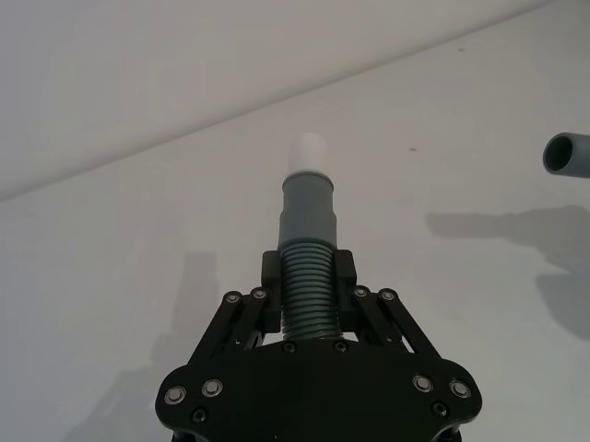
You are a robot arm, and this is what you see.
pixel (x=465, y=377)-to-smooth cuff @ (x=309, y=207) depth gap: 6.5 centimeters
pixel (x=418, y=299)–pixel (x=127, y=39) distance: 39.5 centimeters
sensor-to-pixel (x=448, y=422) distance: 9.3 centimeters
